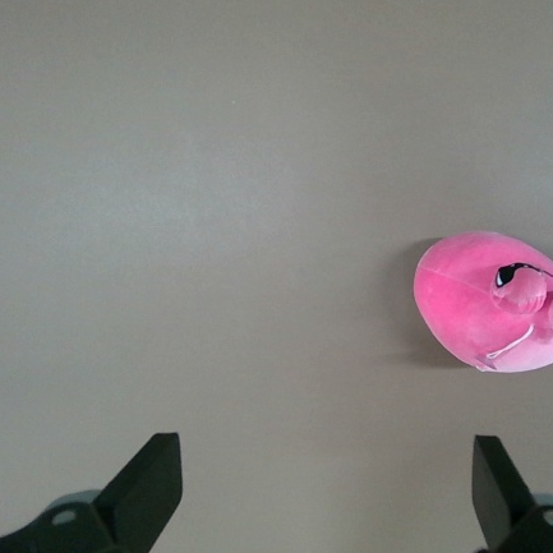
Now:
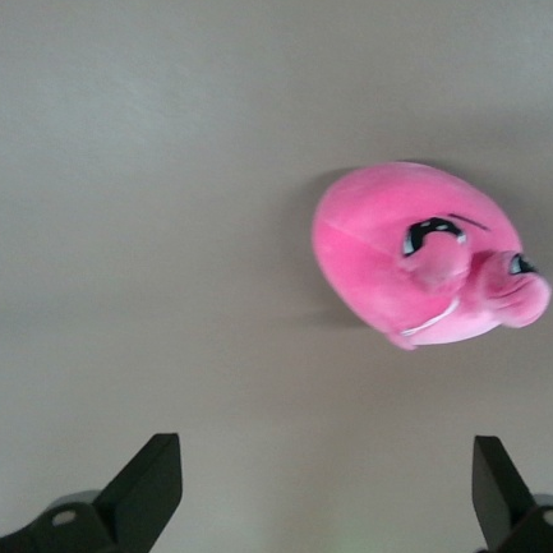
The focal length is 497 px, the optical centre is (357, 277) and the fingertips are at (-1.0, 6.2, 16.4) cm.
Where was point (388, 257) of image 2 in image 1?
[481, 292]
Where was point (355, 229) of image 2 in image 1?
[454, 273]
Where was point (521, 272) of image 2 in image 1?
out of view
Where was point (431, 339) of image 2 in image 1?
[509, 364]
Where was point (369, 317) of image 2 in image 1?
[458, 346]
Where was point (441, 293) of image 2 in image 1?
[524, 314]
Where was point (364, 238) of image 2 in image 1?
[461, 279]
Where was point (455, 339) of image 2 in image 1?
[528, 366]
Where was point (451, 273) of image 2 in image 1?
[535, 295]
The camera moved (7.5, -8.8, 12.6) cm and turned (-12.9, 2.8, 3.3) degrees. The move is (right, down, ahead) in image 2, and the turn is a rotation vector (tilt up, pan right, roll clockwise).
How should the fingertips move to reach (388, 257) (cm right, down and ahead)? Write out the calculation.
In image 1: (481, 292)
Lens distortion: small
Without the rotation = (481, 292) rotated by (12.9, -2.8, -3.3) degrees = (455, 173)
Disparity in y = 173 - 257 = -84 px
Pixels from centre = 173 - 277 = -104 px
Depth = (focal length × move down - pixels from centre × move ahead) / disparity = (497 × (-8.8) - (-104) × 12.6) / (-84) = (-4373.6 - (-1310.4)) / (-84) = -3063.2 / (-84) = 36.5 cm
Right of the camera = (x - centre x) × depth / focal length = (388 - 357) × 36.5 / 497 = 2.3 cm
Down from the camera = (y - centre y) × depth / focal length = (257 - 277) × 36.5 / 497 = -1.5 cm
Offset = (right, down, depth) - fingertips = (2.3, -1.5, 36.5) - (-1.0, 6.2, 16.4) = (3.3, -7.7, 20.1) cm
Would closing now pinch that exact spot? no
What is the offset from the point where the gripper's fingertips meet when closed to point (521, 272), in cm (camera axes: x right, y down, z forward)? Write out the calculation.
In image 1: out of view, so can't triangulate
Estimated depth ≈ 33.4 cm
Right of the camera = (x - centre x) × depth / focal length = (521 - 357) × 33.4 / 497 = 11.0 cm
Down from the camera = (y - centre y) × depth / focal length = (272 - 277) × 33.4 / 497 = -0.3 cm
Offset = (right, down, depth) - fingertips = (11.0, -0.3, 33.4) - (-1.0, 6.2, 16.4) = (12.0, -6.5, 17.0) cm
Would closing now pinch that exact spot? no
